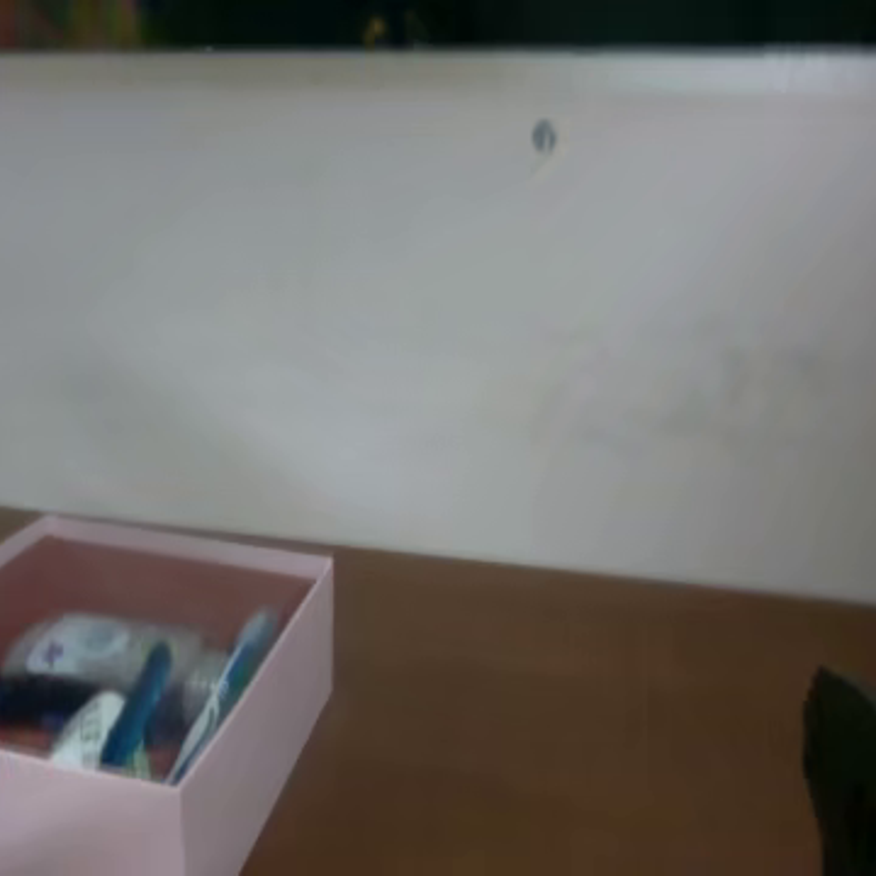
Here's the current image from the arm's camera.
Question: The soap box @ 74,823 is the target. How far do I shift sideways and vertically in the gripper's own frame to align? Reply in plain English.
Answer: The sideways and vertical offset from the gripper's axis to the soap box @ 74,823 is 114 millimeters left and 190 millimeters down.

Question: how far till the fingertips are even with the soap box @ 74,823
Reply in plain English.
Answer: The axial distance from the jaws to the soap box @ 74,823 is 139 millimeters.

